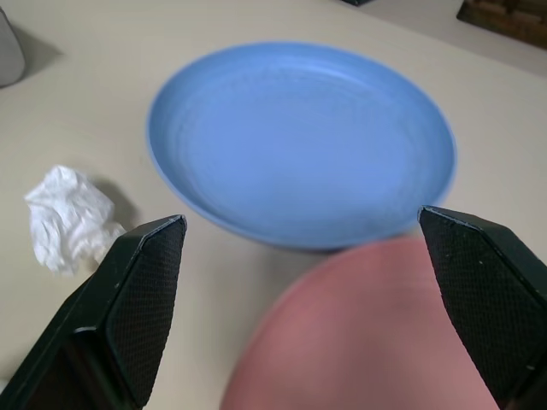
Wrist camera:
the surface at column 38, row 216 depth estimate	15.7 centimeters
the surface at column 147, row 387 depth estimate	7.0 centimeters
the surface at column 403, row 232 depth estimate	18.2 centimeters
